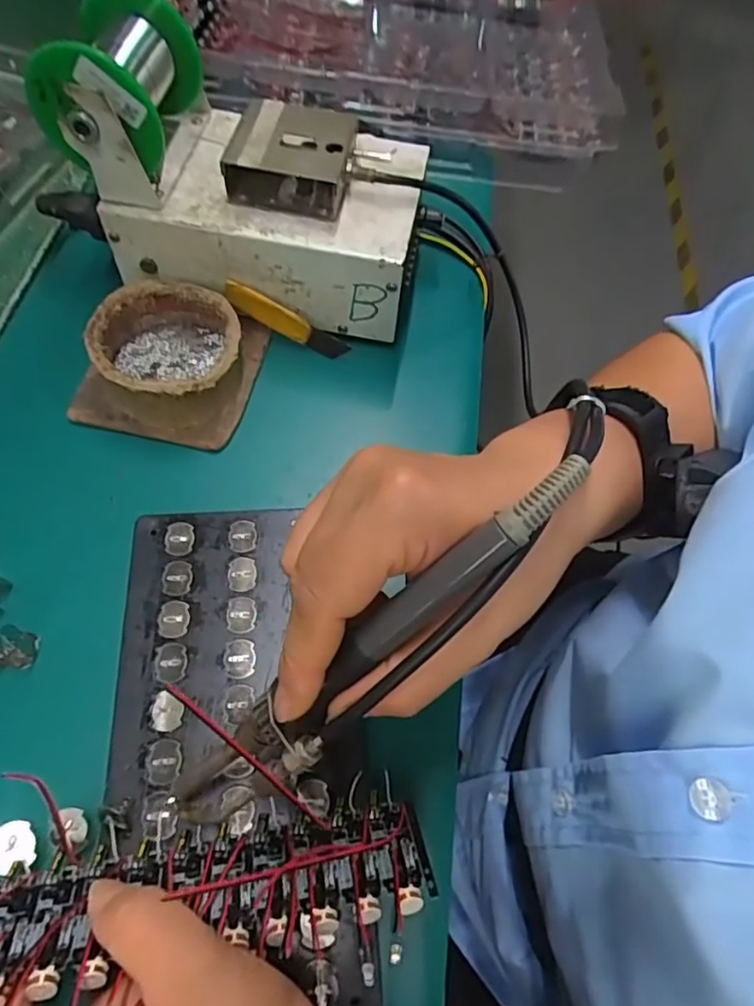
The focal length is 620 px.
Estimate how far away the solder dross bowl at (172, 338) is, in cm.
36.4
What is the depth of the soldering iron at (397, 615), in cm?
21.0
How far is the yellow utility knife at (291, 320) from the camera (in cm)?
38.4
